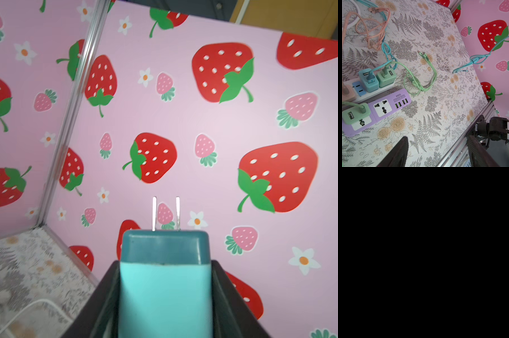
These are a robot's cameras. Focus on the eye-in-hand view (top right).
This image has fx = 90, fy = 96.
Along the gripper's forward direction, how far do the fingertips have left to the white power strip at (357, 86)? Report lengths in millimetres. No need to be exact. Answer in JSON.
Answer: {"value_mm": 143}
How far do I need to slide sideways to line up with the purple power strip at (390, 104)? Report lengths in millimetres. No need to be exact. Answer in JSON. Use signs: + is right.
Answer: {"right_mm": -132}
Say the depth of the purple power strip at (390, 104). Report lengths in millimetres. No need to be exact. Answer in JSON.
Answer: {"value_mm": 258}
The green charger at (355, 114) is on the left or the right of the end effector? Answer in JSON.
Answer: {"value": "left"}
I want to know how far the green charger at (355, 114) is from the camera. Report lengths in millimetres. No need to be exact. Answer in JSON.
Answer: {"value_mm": 178}
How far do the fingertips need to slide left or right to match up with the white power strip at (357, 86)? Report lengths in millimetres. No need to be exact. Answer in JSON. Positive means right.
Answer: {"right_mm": -194}
